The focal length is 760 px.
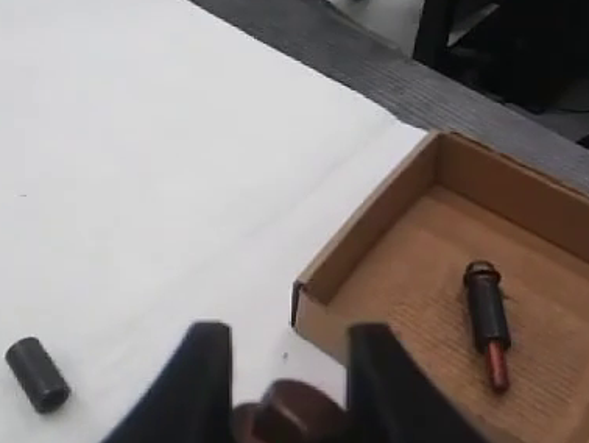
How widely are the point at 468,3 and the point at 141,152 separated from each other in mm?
1378

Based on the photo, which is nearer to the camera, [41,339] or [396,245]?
[41,339]

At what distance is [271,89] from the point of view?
546 millimetres

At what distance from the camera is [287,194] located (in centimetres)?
47.9

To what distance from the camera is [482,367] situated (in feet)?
1.336

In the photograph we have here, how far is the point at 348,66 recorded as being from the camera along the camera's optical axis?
1.886 feet

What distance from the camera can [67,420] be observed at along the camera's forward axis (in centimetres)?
37.2

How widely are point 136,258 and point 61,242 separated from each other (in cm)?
4.4

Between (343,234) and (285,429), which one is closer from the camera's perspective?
(285,429)

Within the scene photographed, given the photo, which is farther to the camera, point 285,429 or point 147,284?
point 147,284

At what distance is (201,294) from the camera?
425 millimetres

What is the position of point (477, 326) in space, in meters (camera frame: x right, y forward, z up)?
(0.096, 0.411, -0.055)

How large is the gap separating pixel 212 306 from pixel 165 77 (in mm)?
201

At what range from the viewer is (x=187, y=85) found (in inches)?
21.29

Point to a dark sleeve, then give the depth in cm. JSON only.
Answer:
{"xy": [486, 320], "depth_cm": 40.9}

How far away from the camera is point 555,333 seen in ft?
1.398

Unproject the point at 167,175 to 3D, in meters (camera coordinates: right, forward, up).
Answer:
(-0.080, 0.482, 0.029)

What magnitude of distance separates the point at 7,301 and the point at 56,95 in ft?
0.557

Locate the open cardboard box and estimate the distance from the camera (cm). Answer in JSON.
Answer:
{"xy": [351, 237], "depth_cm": 41.4}
